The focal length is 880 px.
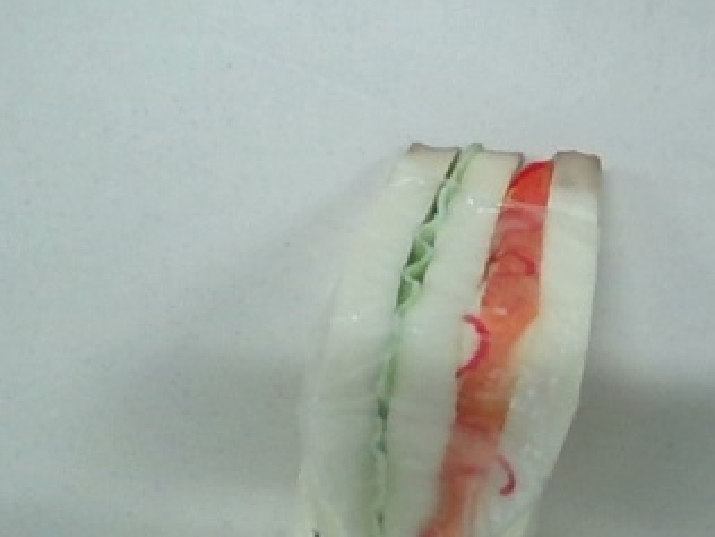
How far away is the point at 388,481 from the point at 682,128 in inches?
4.72

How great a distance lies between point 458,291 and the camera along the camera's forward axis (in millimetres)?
158

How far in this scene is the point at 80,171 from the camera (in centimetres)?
21.9

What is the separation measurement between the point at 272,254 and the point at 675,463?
111 millimetres

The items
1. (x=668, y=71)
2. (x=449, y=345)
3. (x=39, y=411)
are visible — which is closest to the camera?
(x=449, y=345)

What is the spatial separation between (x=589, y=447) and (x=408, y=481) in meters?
0.09

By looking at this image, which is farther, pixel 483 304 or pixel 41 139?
pixel 41 139

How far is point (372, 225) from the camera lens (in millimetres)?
180

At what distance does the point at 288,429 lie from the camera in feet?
0.71

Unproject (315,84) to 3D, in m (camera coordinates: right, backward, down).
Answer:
(-0.009, -0.212, -0.043)

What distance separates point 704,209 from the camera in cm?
20.3

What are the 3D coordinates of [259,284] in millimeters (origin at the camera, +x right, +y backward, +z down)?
(-23, -216, 4)

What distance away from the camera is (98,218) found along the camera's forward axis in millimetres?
219

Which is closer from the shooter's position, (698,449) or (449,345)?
(449,345)

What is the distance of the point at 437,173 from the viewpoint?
0.641 feet

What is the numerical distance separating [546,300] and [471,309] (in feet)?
0.05

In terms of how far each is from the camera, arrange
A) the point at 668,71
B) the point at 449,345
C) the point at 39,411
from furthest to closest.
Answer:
the point at 39,411
the point at 668,71
the point at 449,345

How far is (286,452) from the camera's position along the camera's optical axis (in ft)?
0.71

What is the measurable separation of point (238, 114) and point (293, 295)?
0.146 feet

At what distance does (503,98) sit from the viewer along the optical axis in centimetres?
20.7

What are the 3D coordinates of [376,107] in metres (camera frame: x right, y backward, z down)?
(0.005, -0.211, -0.038)
